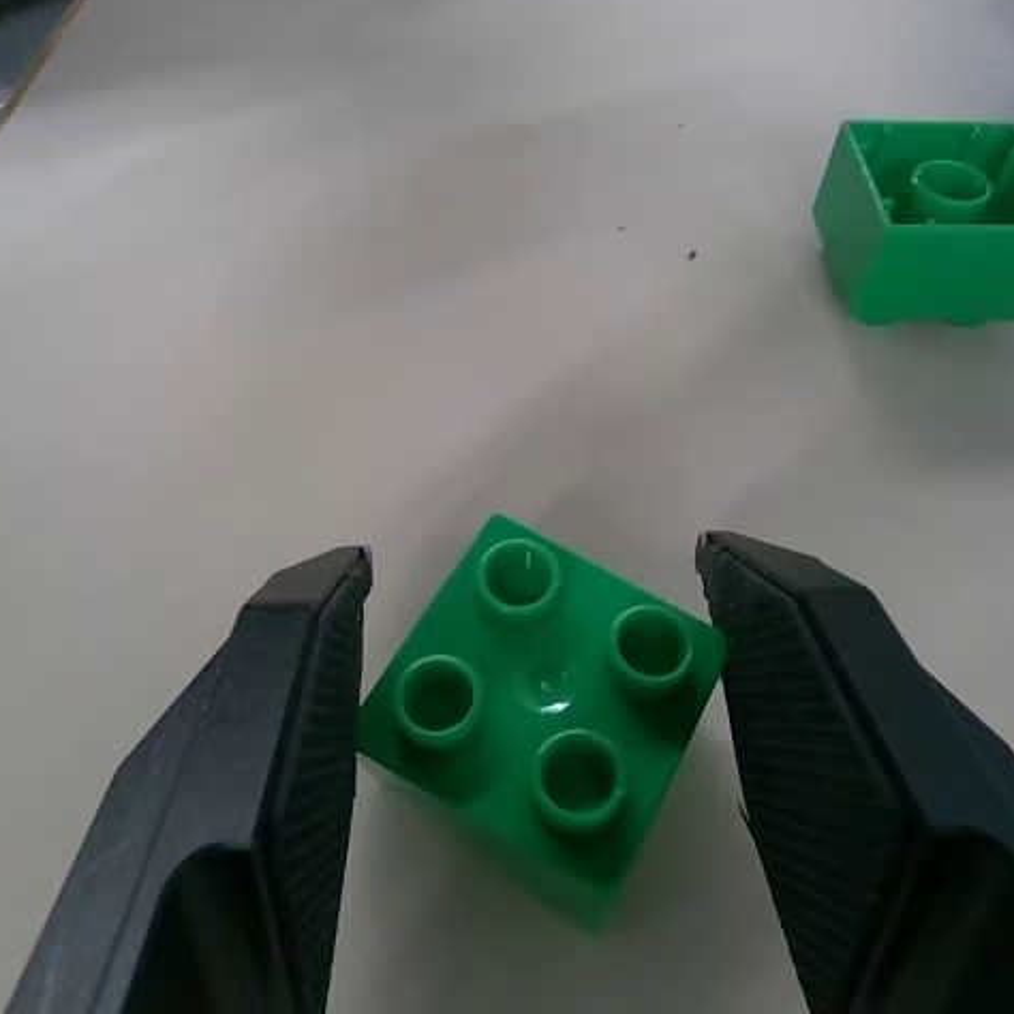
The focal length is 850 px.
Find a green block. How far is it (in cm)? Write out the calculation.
Pixel: (544, 715)
Edge pixels: (403, 643), (668, 787)
Size in the image = sqrt((668 - 403)^2 + (787 - 643)^2) = 302 px
True size ≈ 3.2 cm
Depth = focal length * true size / size in the image = 850 * 3.2 / 302 = 9.0 cm
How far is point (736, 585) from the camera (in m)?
0.094
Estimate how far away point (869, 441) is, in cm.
13.2
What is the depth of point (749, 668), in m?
0.089
